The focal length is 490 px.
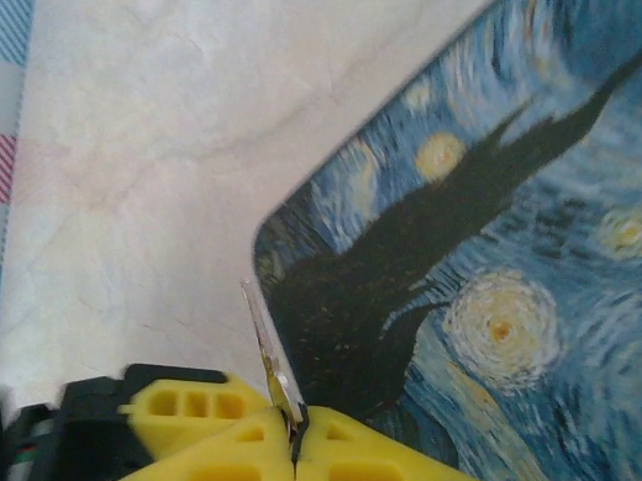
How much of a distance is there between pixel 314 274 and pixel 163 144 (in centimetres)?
23.5

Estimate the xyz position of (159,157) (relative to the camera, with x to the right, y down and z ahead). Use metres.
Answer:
(-0.113, -0.058, 0.333)

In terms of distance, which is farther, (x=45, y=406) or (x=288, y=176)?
(x=288, y=176)

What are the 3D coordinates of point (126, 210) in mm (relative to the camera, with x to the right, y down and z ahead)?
(-148, -23, 361)

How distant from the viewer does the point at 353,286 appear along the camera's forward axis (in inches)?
4.97

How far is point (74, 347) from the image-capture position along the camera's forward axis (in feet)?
1.347

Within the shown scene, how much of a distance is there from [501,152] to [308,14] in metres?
0.179

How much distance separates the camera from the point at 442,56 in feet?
0.370

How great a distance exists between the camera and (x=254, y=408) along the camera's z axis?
173 mm

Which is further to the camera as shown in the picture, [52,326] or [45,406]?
[52,326]

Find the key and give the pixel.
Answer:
(269,349)

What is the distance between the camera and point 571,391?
92 millimetres

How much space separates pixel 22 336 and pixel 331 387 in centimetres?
50.1

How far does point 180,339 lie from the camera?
1.000ft

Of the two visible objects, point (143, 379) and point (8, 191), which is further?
point (8, 191)

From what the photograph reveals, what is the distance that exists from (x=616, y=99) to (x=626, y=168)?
1.3 centimetres

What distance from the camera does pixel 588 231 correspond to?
92mm

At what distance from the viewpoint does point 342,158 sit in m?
0.130
